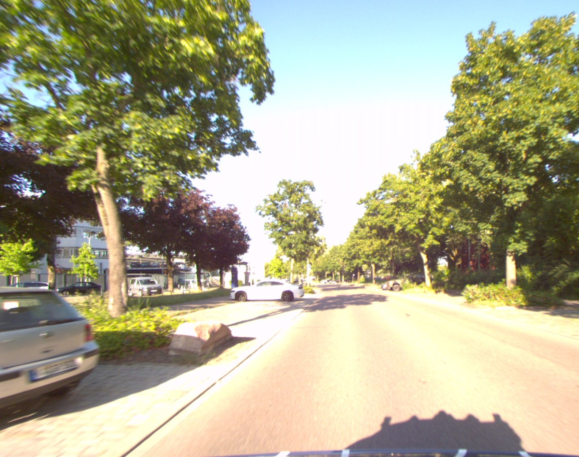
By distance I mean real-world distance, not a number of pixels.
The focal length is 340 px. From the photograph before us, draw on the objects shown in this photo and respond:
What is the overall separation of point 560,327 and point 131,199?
41.8 feet

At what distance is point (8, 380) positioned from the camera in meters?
3.66

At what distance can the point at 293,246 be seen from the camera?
36441 mm

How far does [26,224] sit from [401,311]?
20.3 meters

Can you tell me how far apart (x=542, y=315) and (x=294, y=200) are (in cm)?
2513

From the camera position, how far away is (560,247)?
1760 cm

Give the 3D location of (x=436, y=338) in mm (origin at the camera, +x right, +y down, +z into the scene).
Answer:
(3893, 2855, 8303)

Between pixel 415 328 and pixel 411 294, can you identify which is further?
pixel 411 294

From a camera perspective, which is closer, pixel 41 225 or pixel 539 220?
pixel 539 220

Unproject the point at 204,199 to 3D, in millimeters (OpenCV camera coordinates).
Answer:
(-9137, -3066, 42106)

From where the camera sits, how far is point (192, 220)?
33178 millimetres

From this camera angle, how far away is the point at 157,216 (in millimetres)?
28194

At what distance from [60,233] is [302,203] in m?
21.6

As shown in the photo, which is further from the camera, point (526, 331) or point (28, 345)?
point (526, 331)

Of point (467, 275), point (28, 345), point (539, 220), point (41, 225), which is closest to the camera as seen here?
point (28, 345)

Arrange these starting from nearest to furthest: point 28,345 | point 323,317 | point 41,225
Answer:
point 28,345 < point 323,317 < point 41,225

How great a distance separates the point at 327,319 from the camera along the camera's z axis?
43.4ft

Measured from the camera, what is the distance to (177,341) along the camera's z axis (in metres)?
6.82

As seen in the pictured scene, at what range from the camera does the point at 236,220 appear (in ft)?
152

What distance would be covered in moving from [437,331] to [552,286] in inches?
556

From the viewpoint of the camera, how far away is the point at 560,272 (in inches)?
688

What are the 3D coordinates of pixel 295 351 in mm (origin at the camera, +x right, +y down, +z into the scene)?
(172, 2812, 7719)

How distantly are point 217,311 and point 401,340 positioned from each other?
38.4 feet
